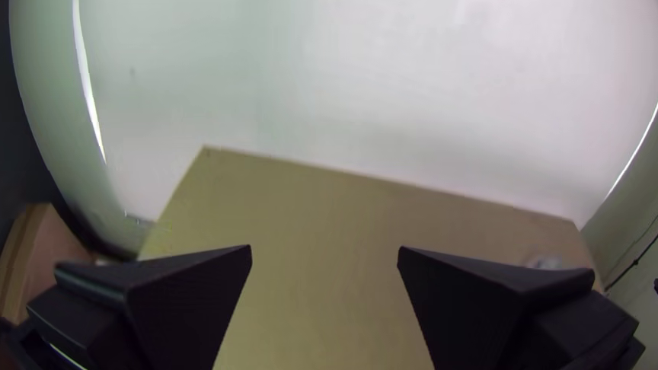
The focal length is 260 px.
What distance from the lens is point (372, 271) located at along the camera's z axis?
41.0 cm

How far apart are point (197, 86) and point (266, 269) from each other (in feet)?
1.283

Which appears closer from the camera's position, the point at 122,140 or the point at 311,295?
the point at 311,295

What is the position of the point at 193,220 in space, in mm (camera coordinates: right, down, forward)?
(-235, 62, 411)

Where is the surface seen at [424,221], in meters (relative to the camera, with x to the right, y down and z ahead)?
(0.197, 0.075, 0.517)

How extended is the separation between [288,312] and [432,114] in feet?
1.492

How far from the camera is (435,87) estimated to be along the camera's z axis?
46.3 cm

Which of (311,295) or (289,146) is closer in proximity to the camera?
(311,295)

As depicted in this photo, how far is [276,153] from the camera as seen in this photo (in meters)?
0.580

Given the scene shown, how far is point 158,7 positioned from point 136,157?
16.83 inches

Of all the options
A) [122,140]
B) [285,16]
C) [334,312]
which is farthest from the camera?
[122,140]

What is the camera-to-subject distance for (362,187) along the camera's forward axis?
55.5 cm

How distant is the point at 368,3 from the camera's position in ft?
1.201

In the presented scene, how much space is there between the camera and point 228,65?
44.7cm

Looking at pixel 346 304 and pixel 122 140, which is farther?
pixel 122 140

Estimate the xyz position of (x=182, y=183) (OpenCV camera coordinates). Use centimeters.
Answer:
(-29.1, -0.4, 46.6)

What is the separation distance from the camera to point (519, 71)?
410 mm

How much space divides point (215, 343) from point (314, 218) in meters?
0.399

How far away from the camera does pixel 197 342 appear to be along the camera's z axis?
0.197 ft

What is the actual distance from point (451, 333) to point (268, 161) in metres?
0.529

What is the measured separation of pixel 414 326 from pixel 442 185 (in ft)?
1.221

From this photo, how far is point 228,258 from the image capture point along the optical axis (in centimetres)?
8.4

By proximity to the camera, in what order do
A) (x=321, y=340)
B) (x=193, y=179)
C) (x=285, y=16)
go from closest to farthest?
1. (x=321, y=340)
2. (x=285, y=16)
3. (x=193, y=179)
